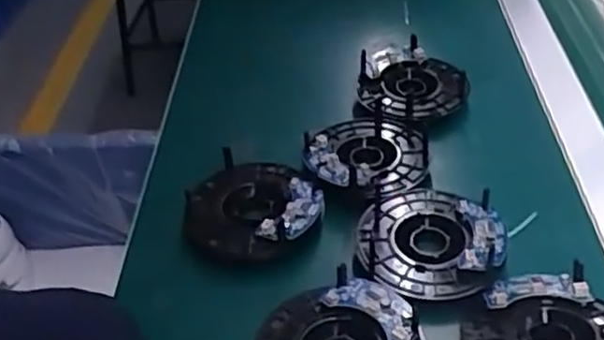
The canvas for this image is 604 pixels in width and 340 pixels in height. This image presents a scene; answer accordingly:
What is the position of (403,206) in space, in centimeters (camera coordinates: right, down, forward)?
(7.5, 2.7, 50.4)

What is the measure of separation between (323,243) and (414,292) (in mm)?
79

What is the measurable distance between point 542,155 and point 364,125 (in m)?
0.148

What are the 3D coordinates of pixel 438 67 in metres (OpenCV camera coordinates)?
(0.127, -0.095, 0.632)

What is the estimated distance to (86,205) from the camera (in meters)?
0.929

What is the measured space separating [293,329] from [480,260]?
13.1cm

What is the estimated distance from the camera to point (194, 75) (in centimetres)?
109.4

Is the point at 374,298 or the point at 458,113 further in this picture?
the point at 458,113

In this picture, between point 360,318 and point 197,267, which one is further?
point 197,267

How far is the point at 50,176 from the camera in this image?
2.954 feet

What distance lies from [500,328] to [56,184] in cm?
66.3

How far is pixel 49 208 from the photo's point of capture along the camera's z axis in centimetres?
93.8

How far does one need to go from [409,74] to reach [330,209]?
18.6cm

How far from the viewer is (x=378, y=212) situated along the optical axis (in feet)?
1.648

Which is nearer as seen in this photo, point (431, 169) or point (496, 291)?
point (496, 291)

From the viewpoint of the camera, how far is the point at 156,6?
216.2cm

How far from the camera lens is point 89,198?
3.016ft

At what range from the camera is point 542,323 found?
42.8 cm

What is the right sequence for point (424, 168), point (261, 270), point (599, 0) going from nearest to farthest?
point (261, 270) < point (424, 168) < point (599, 0)

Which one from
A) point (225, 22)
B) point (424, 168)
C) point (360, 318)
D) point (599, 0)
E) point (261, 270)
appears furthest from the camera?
point (225, 22)

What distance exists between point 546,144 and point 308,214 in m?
0.201

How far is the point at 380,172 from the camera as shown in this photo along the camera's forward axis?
20.83 inches

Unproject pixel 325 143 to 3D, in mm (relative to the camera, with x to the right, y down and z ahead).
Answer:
(20, -22, 561)
